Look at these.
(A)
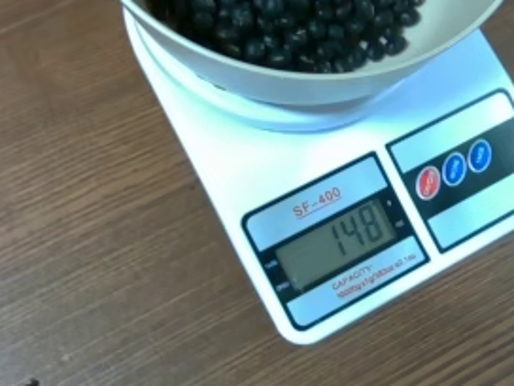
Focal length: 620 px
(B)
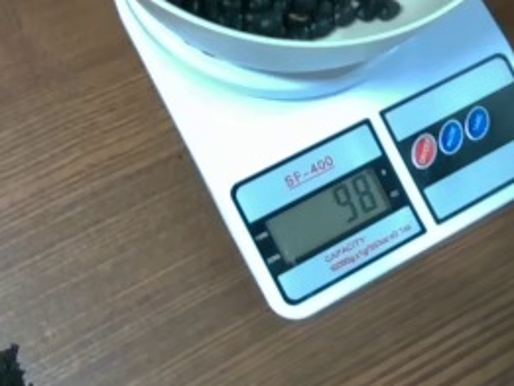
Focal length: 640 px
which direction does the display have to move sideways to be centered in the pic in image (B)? left
